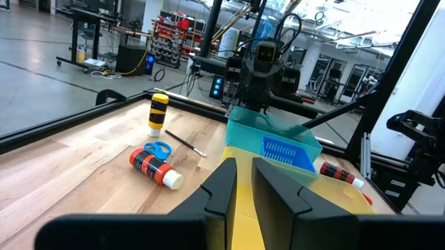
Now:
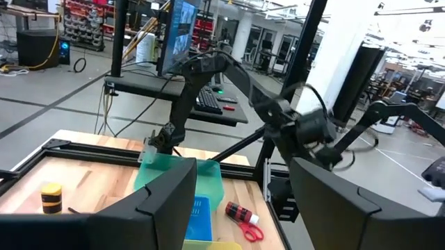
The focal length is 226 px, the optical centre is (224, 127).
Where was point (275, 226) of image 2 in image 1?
[382, 199]
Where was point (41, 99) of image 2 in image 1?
hidden
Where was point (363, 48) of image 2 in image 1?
out of view
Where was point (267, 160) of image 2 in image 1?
[366, 134]
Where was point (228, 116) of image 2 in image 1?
[308, 106]
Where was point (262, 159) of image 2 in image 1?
[359, 135]
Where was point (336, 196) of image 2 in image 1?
on the gripper
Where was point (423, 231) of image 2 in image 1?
on the gripper
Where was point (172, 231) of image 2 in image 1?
on the gripper
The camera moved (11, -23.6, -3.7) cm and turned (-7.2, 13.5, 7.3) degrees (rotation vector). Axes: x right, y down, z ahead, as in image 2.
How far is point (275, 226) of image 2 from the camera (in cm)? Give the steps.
Match in image 1: (382, 199)
Lens distortion: small
With the camera's turn undone = (382, 199) rotated by (7.2, -13.5, -7.3) degrees = (315, 148)
Shift in y = 148 - 226 = -78 px
Pixels from centre = 148 - 127 = 21 px
Depth = (focal length * move down - pixels from centre * move ahead) / shift = (226 * (-23.6) - 21 * (-3.7)) / (-78) = (-5333.6 - (-77.7)) / (-78) = -5255.9 / (-78) = 67.4 cm
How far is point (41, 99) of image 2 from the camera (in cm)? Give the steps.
Match in image 1: hidden, so can't triangulate
Estimated depth ~ 292.4 cm
